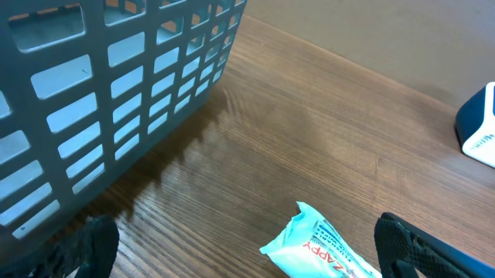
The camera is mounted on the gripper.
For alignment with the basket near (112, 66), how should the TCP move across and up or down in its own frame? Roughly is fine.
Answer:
left by 7 cm and up by 5 cm
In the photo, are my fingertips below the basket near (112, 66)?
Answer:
yes
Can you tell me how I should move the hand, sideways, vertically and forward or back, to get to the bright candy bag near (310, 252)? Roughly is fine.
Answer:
right by 5 cm, down by 9 cm and forward by 6 cm
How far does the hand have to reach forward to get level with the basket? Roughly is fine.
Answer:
7 cm
